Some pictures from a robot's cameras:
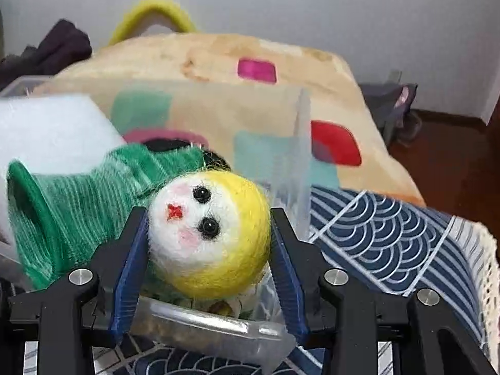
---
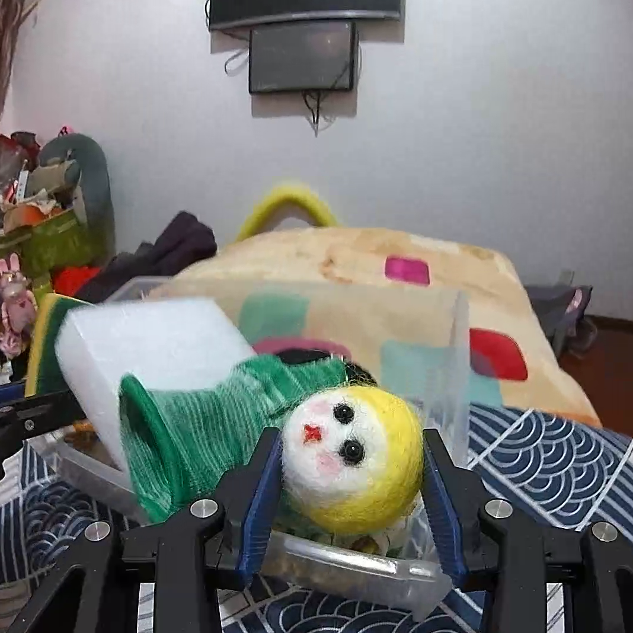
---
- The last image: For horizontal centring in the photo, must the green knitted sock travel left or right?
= right
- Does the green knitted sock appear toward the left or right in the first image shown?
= left
